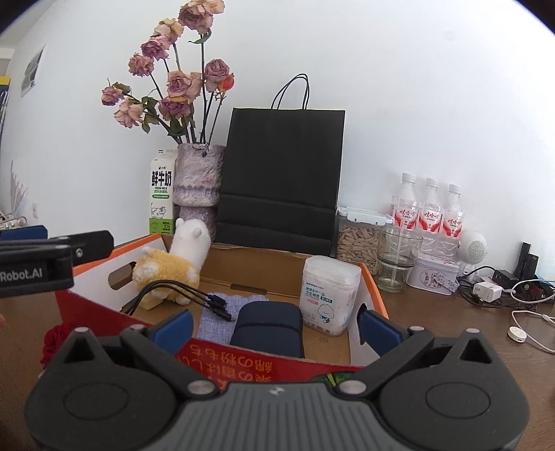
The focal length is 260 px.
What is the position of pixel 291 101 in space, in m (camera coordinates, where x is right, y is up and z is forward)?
(0.032, 0.361, 0.550)

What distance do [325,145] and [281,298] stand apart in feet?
0.979

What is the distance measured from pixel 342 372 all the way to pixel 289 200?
40.3cm

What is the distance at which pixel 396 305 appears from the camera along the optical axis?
0.390 metres

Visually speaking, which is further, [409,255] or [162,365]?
[409,255]

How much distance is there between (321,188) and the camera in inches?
19.11

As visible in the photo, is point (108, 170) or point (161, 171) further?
point (108, 170)

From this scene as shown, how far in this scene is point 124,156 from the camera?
722 mm

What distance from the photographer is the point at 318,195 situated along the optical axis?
49.0 cm

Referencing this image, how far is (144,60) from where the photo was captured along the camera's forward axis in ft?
1.380

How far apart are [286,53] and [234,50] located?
15.2 centimetres

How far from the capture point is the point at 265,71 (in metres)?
0.548

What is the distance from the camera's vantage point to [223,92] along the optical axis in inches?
15.46

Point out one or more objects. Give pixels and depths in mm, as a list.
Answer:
- bag (283, 174): 504 mm
- table (450, 312): 367 mm
- cloth (213, 331): 275 mm

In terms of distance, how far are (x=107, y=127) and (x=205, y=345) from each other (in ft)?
3.130

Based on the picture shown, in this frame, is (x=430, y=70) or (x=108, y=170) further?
(x=108, y=170)

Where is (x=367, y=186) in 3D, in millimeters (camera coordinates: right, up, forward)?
(208, 150, 566)

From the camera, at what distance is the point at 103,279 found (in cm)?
26.2
